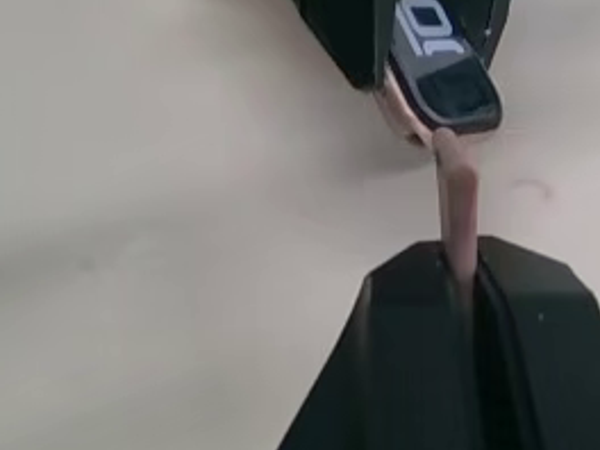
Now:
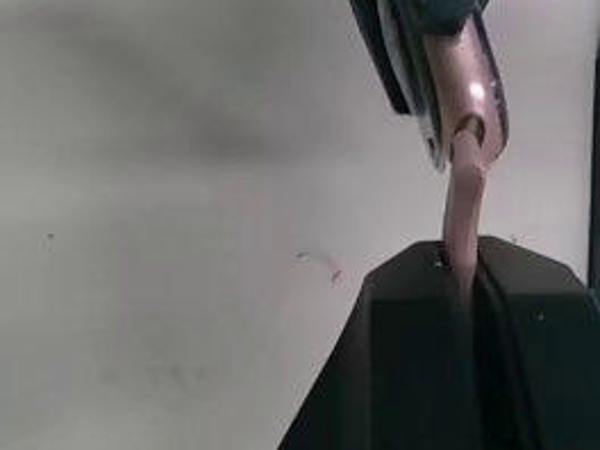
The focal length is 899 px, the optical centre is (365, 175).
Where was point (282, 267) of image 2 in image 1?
[501, 201]
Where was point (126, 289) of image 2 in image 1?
[383, 241]
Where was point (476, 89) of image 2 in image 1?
moved
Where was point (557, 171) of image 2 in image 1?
out of view
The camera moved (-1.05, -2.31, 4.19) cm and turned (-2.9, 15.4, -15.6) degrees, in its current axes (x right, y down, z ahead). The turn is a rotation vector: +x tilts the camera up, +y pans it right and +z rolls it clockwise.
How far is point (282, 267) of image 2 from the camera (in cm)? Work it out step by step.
Match in image 1: (501, 201)
Lens distortion: small
Corrected for the turn = (501, 201) rotated by (2.9, -15.4, 15.6) degrees = (255, 158)
Parallax in y = 158 - 267 = -109 px
Pixels from centre = 158 - 175 = -17 px
Depth = (focal length × move down - pixels from centre × move ahead) / parallax = (899 × (-2.31) - (-17) × 4.19) / (-109) = (-2076.69 - (-71.23)) / (-109) = -2005.46 / (-109) = 18.4 cm
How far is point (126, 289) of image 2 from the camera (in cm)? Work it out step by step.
Match in image 1: (383, 241)
Lens distortion: small
Corrected for the turn = (383, 241) rotated by (2.9, -15.4, 15.6) degrees = (127, 166)
Parallax in y = 166 - 289 = -123 px
Pixels from centre = 166 - 175 = -9 px
Depth = (focal length × move down - pixels from centre × move ahead) / parallax = (899 × (-2.31) - (-9) × 4.19) / (-123) = (-2076.69 - (-37.71)) / (-123) = -2038.98 / (-123) = 16.6 cm
